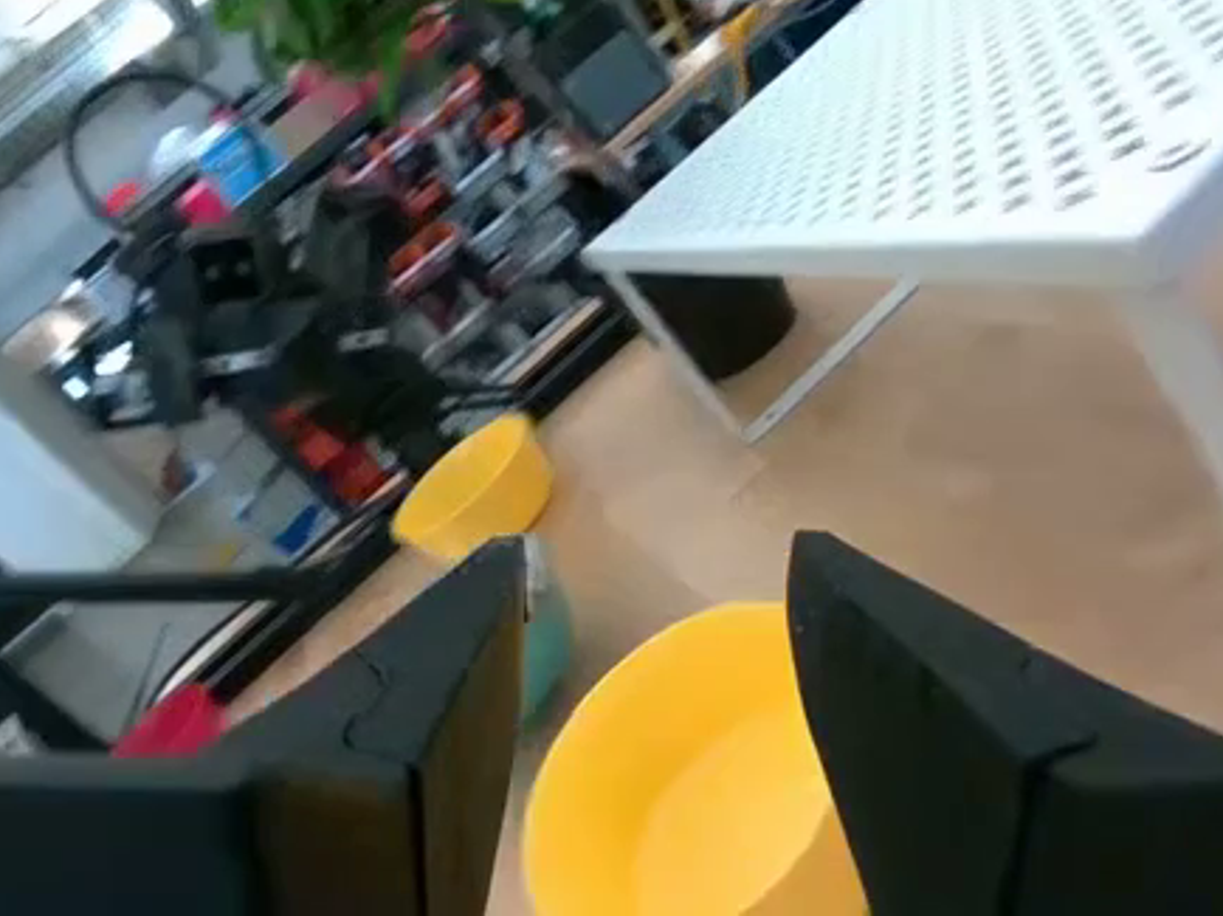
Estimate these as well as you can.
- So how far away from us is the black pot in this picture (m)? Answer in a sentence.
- Along the camera's viewing axis, the black pot is 0.553 metres out.
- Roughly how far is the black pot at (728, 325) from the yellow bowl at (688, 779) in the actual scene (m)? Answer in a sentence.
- The segment joining the black pot at (728, 325) and the yellow bowl at (688, 779) has a length of 0.301 metres.
